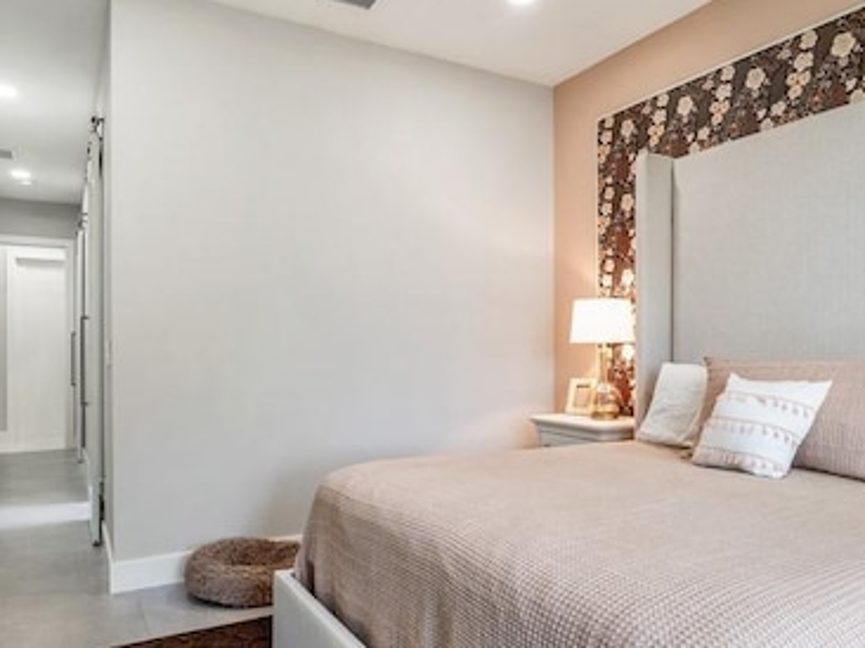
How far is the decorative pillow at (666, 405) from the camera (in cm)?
295.6
